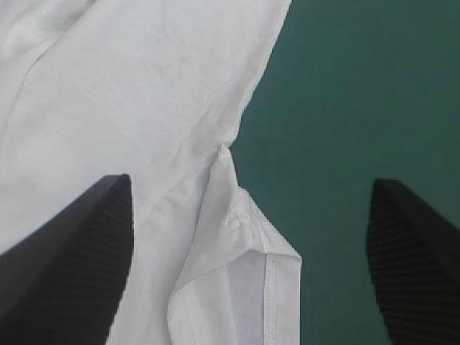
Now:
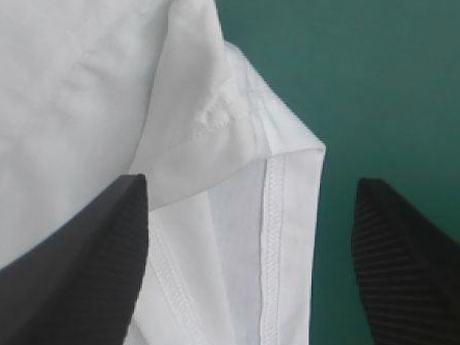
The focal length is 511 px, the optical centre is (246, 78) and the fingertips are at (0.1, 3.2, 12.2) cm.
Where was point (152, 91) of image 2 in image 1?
[199, 214]
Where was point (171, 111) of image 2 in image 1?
[209, 221]
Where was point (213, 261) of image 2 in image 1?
[232, 337]
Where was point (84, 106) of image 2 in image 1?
[164, 222]
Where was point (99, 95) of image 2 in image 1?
[172, 215]
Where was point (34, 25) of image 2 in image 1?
[144, 177]
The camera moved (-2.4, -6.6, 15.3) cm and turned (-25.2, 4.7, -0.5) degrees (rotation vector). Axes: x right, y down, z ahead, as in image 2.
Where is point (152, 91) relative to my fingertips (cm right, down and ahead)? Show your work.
In image 1: (199, 214)
Lens distortion: small
With the camera's turn undone = (199, 214) rotated by (25.2, -4.7, 0.5) degrees = (157, -15)
Parallax in y = -15 − 91 = -106 px
Pixels from centre = -15 − 78 = -93 px
Depth = (focal length × move down − pixels from centre × move ahead) ÷ parallax = (511 × (-6.6) − (-93) × 15.3) ÷ (-106) = (-3372.6 − (-1422.9)) ÷ (-106) = -1949.7 ÷ (-106) = 18.4 cm
Right of the camera = (x − centre x) × depth ÷ focal length = (152 − 246) × 18.4 ÷ 511 = -3.4 cm
Down from the camera = (y − centre y) × depth ÷ focal length = (91 − 78) × 18.4 ÷ 511 = 0.5 cm
Offset = (right, down, depth) − fingertips = (-3.4, 0.5, 18.4) − (0.1, 3.2, 12.2) = (-3.5, -2.7, 6.2) cm
If I closed now, would that point be between the fingertips? no
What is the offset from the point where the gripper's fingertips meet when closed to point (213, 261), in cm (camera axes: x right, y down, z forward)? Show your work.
In image 1: (232, 337)
Lens distortion: small
With the camera's turn undone = (232, 337) rotated by (25.2, -4.7, 0.5) degrees = (192, 93)
Parallax in y = 93 − 261 = -168 px
Pixels from centre = 93 − 78 = 15 px
Depth = (focal length × move down − pixels from centre × move ahead) ÷ parallax = (511 × (-6.6) − 15 × 15.3) ÷ (-168) = (-3372.6 − 229.5) ÷ (-168) = -3602.1 ÷ (-168) = 21.4 cm
Right of the camera = (x − centre x) × depth ÷ focal length = (213 − 246) × 21.4 ÷ 511 = -1.4 cm
Down from the camera = (y − centre y) × depth ÷ focal length = (261 − 78) × 21.4 ÷ 511 = 7.7 cm
Offset = (right, down, depth) − fingertips = (-1.4, 7.7, 21.4) − (0.1, 3.2, 12.2) = (-1.5, 4.5, 9.2) cm
If I closed now, would that point be between the fingertips? no
